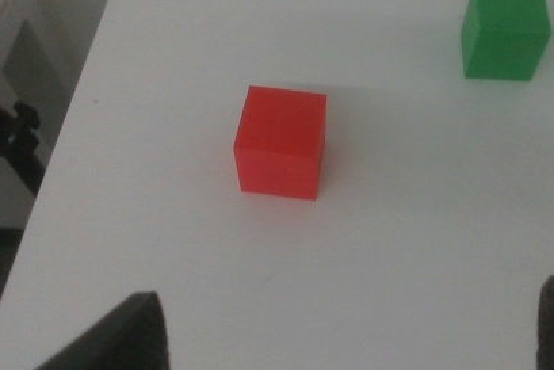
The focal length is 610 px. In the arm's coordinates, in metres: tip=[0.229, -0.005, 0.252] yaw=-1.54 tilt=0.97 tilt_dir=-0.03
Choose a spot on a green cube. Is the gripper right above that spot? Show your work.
Green cube: at (505, 30)
Where the gripper would land: below the image
Error right in the image ≈ 0.129 m
Error up in the image ≈ 0.282 m
Image right, in the arm's axes = (cos(yaw), sin(yaw)) = (cos(-1.54), sin(-1.54)) = (0.031, -1.000)
Image up, in the arm's axes = (-sin(yaw), cos(yaw)) = (1.000, 0.031)
Move = error right × image right + error up × image up = 0.129 × (0.031, -1.000) + 0.282 × (1.000, 0.031) = (0.286, -0.120) m
New position = tip + move = (0.229, -0.005) + (0.286, -0.120) = (0.515, -0.125) m
Distance to move = √(0.286² + (-0.120)²) = 0.310 m
Lined up (within 0.02 m)? 0.310 ≥ 0.02, so no
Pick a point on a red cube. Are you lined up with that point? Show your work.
Red cube: at (281, 142)
Where the gripper would land: below the image
Error right in the image ≈ -0.024 m
Error up in the image ≈ 0.183 m
Image right, in the arm's axes = (cos(yaw), sin(yaw)) = (cos(-1.54), sin(-1.54)) = (0.031, -1.000)
Image up, in the arm's axes = (-sin(yaw), cos(yaw)) = (1.000, 0.031)
Move = error right × image right + error up × image up = -0.024 × (0.031, -1.000) + 0.183 × (1.000, 0.031) = (0.182, 0.030) m
New position = tip + move = (0.229, -0.005) + (0.182, 0.030) = (0.411, 0.025) m
Distance to move = √(0.182² + 0.030²) = 0.184 m
Lined up (within 0.02 m)? 0.184 ≥ 0.02, so no
